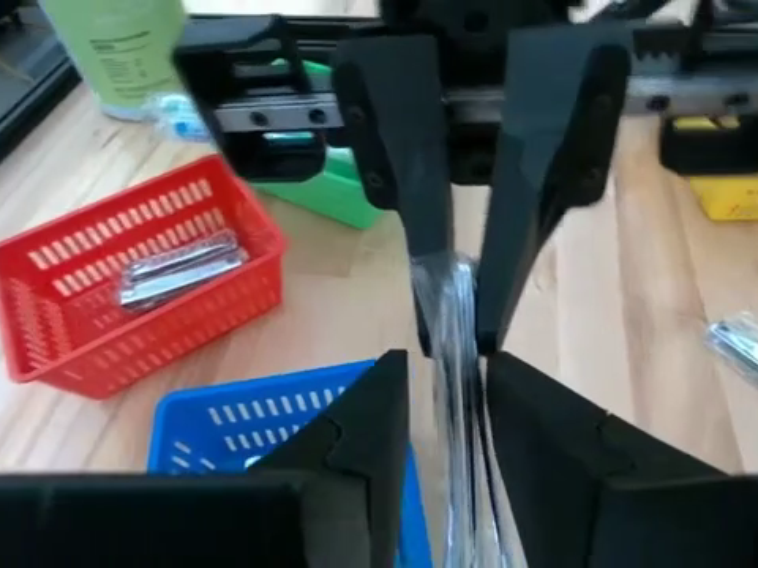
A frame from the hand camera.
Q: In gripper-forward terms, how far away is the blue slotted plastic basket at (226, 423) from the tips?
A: 11.9cm
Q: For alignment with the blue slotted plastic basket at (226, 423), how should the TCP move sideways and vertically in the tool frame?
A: Left: 9.9cm / down: 9.4cm
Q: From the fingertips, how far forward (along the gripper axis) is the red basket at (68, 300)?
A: 22.0cm
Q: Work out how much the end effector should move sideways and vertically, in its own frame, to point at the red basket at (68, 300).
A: Left: 23.6cm / down: 6.8cm
